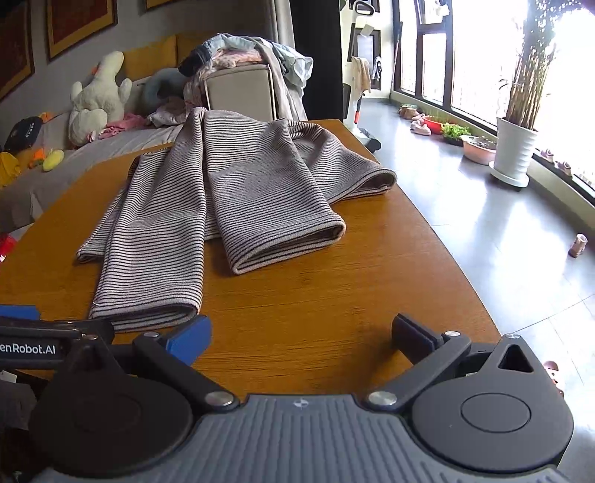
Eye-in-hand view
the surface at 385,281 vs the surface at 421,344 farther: The surface at 385,281.
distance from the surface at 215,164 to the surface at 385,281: 0.247 meters.
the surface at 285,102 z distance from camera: 0.985 meters.
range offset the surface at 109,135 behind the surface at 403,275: 0.940 meters.
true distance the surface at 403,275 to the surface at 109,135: 1.579 meters.
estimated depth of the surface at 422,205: 1.263 meters.
